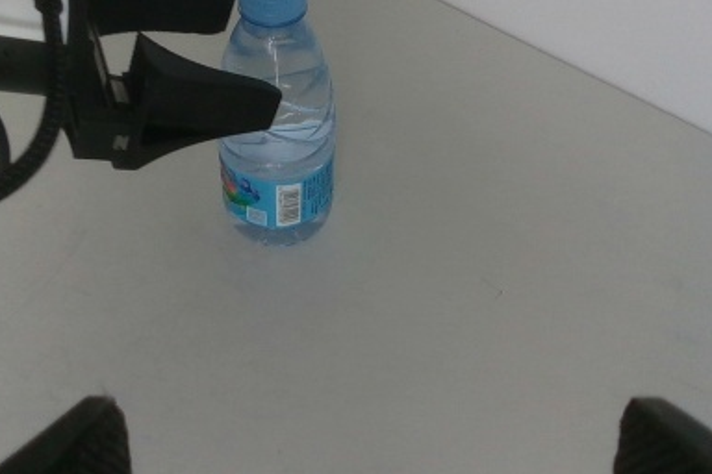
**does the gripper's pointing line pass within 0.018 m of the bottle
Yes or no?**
No

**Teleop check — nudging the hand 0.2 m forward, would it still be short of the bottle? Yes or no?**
Yes

